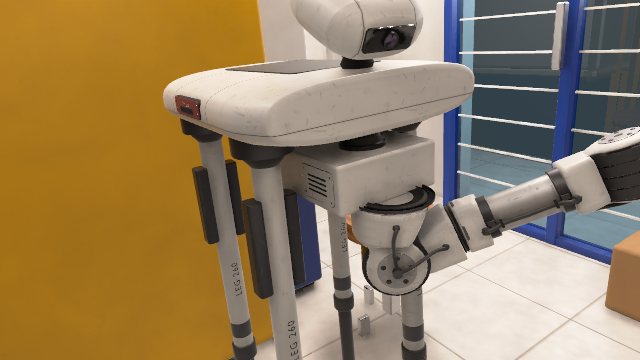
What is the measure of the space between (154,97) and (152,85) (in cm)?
4.3

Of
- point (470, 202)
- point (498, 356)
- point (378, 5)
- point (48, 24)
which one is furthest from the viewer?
point (498, 356)

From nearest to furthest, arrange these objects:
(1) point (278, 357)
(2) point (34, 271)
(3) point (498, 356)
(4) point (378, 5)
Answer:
(4) point (378, 5), (1) point (278, 357), (2) point (34, 271), (3) point (498, 356)

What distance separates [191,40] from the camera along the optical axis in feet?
5.271

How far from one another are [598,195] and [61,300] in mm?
1687

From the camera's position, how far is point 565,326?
2049mm

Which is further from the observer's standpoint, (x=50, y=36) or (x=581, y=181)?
(x=50, y=36)

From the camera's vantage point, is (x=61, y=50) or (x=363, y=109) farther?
(x=61, y=50)

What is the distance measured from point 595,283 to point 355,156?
2299 mm

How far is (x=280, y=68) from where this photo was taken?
777 mm

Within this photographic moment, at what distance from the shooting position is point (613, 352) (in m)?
1.871

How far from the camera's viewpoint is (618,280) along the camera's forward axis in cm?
205.3

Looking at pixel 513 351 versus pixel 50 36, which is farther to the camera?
pixel 513 351

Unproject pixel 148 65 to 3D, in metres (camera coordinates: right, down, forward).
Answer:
(-0.612, -0.408, 1.546)

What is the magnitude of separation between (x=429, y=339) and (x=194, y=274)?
3.696ft

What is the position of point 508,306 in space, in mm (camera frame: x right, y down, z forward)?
(968, 650, 2226)

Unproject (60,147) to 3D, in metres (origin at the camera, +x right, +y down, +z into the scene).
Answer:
(-0.871, -0.109, 1.454)

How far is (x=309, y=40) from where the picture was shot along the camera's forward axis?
4.406 meters

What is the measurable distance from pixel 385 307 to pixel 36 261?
1.516 metres

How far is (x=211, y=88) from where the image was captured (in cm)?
70.3

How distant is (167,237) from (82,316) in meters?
0.410

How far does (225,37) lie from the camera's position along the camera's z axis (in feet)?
5.489

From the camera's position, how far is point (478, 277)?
249.7cm
